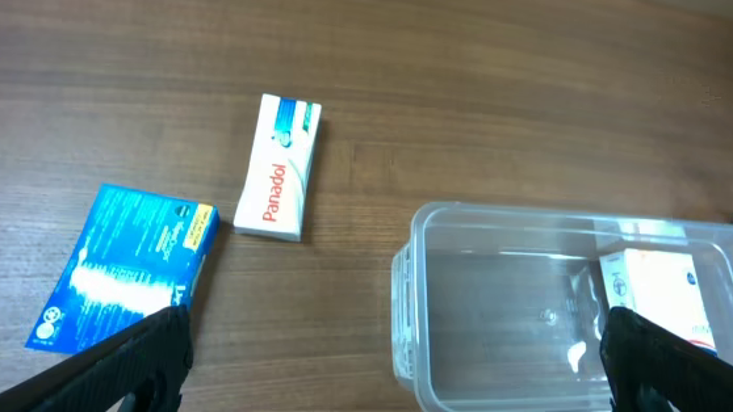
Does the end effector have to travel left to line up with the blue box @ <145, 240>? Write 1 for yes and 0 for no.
1
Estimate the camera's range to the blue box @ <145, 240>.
28.9 cm
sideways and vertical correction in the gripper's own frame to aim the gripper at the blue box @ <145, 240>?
left by 17.3 cm, down by 9.4 cm
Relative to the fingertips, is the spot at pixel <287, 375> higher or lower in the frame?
lower
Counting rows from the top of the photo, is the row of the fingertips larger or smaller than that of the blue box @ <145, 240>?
larger
